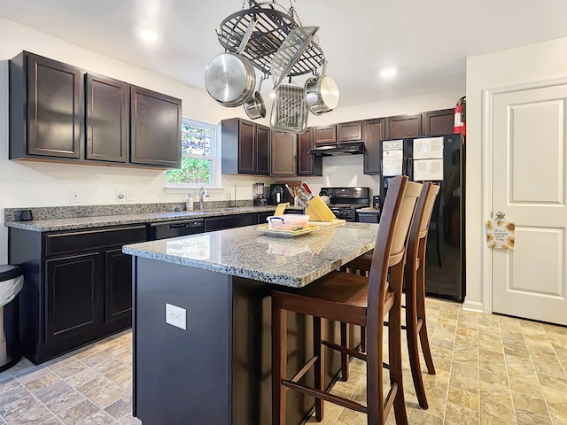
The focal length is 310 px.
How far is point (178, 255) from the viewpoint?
1248mm

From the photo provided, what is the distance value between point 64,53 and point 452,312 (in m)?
4.42

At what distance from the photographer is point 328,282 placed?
1497 millimetres

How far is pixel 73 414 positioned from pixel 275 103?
207cm

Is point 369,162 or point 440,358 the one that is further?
point 369,162

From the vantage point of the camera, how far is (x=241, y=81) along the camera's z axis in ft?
4.86

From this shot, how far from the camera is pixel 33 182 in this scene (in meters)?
2.61

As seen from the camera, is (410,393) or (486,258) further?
(486,258)

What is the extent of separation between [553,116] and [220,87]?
2973 mm

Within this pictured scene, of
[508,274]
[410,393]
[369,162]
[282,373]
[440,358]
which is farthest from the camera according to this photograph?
[369,162]

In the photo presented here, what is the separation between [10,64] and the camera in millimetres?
2418

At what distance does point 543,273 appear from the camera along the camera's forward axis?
285cm

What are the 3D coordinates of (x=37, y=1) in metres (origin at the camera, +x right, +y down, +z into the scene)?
(-1.76, -1.51, 2.22)

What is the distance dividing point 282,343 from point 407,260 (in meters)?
0.91

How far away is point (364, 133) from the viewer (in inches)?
175

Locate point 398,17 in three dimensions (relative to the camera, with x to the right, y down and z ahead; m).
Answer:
(0.90, -1.53, 2.43)

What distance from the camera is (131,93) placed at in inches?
116

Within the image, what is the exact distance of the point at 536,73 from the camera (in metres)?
2.80

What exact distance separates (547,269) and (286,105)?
2.82 m

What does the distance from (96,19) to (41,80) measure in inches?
25.2

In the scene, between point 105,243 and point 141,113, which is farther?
point 141,113

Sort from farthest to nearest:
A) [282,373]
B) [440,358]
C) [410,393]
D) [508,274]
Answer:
[508,274] → [440,358] → [410,393] → [282,373]

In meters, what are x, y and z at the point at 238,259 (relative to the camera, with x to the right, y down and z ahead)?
(-0.17, 0.18, 1.19)
